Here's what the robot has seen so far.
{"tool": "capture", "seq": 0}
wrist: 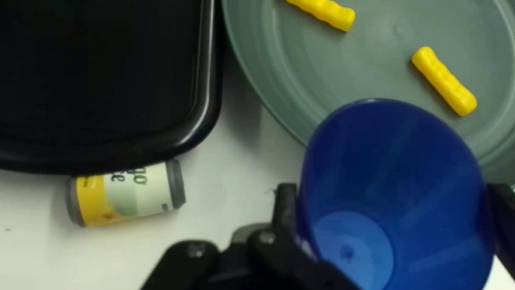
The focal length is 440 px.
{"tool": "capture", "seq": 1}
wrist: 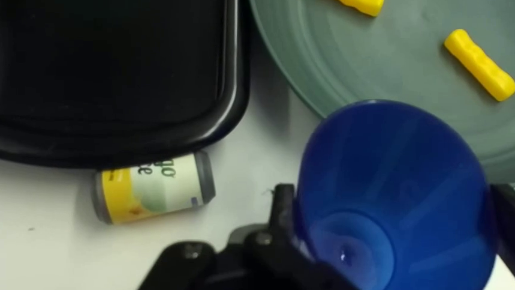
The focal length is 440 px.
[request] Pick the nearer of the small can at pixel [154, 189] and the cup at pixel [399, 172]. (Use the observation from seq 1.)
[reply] the cup
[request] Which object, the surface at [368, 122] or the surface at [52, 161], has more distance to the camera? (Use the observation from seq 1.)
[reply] the surface at [52, 161]
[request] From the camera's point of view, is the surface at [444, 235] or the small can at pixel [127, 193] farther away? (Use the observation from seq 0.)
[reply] the small can at pixel [127, 193]
